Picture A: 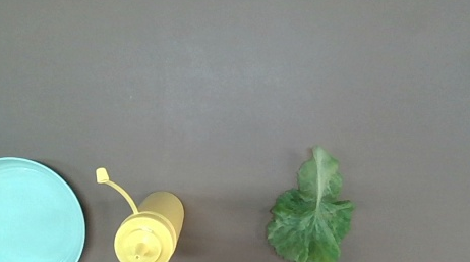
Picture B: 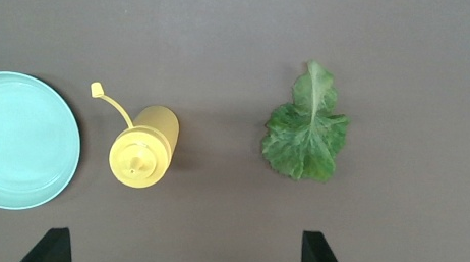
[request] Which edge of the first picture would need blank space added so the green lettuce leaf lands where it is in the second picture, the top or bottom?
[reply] bottom
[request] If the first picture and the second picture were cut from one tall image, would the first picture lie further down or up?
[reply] up
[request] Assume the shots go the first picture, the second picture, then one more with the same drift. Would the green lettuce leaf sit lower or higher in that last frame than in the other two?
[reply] higher
